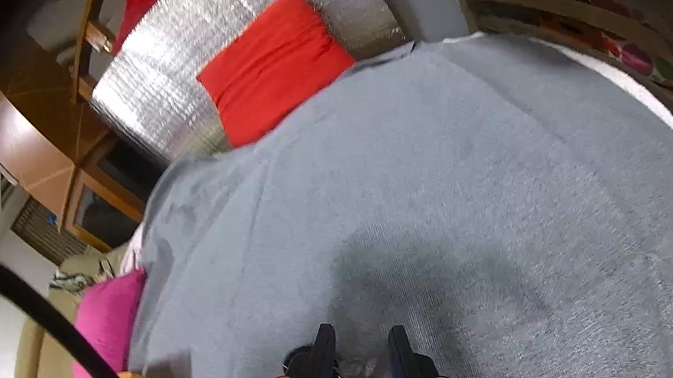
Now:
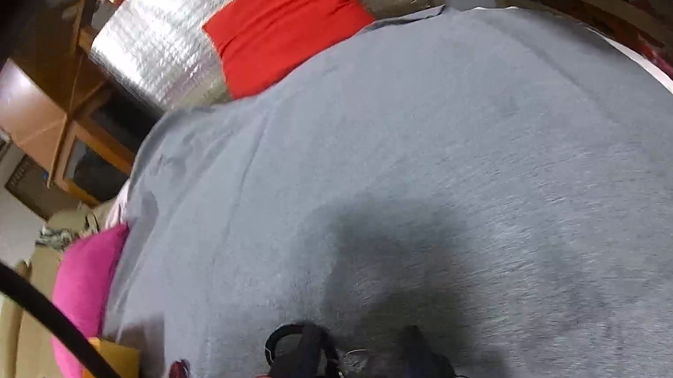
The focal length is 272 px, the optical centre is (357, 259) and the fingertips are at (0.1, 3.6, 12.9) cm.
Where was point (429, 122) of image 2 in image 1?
[404, 165]
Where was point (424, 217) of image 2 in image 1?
[402, 251]
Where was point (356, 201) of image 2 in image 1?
[348, 241]
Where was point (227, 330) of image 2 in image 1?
[249, 355]
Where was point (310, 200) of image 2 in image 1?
[311, 243]
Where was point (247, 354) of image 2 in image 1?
[269, 374]
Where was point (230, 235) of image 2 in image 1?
[245, 276]
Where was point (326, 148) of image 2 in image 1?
[322, 192]
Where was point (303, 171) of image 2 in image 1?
[303, 216]
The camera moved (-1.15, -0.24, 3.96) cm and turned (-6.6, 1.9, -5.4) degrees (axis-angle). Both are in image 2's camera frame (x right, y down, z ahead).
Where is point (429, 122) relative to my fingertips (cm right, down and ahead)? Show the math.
Same point in image 1: (404, 165)
Lens distortion: too large to triangulate
Estimated depth ≈ 18.2 cm
Right of the camera ≈ 5.4 cm
Down from the camera ≈ -10.4 cm
Offset = (right, down, depth) - fingertips = (5.4, -10.4, 18.2) - (0.1, 3.6, 12.9) = (5.3, -14.0, 5.3) cm
Would the fingertips close on that exact spot? no
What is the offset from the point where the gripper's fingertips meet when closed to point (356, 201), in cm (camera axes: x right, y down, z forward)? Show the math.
Same point in image 1: (348, 241)
Lens distortion: small
Corrected for the turn = (348, 241) rotated by (6.6, -1.9, 5.4) degrees = (342, 208)
Parallax in x = 342 - 356 = -14 px
Pixels from centre = 342 - 357 = -15 px
Depth = (focal length × move right - pixels from centre × move ahead) / parallax = (272 × (-1.15) - (-15) × 3.96) / (-14) = (-312.8 - (-59.4)) / (-14) = -253.4 / (-14) = 18.1 cm
Right of the camera = (x - centre x) × depth / focal length = (356 - 357) × 18.1 / 272 = -0.1 cm
Down from the camera = (y - centre y) × depth / focal length = (201 - 259) × 18.1 / 272 = -3.9 cm
Offset = (right, down, depth) - fingertips = (-0.1, -3.9, 18.1) - (0.1, 3.6, 12.9) = (-0.2, -7.5, 5.2) cm
Would the fingertips close on that exact spot? no
